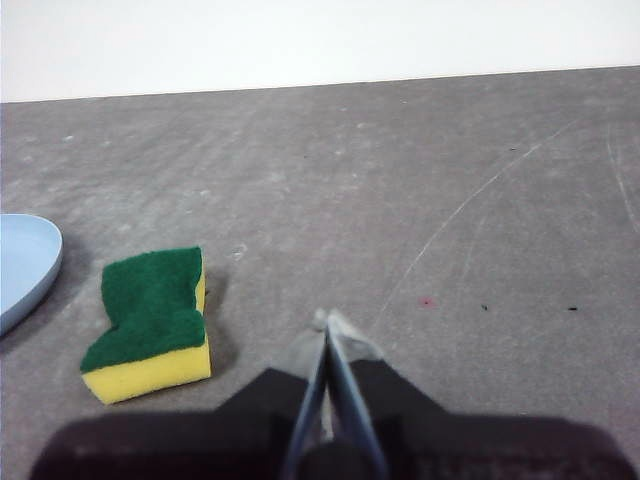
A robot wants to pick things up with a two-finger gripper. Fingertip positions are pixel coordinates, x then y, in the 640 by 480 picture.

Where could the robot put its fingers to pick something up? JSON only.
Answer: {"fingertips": [[97, 331], [221, 313]]}

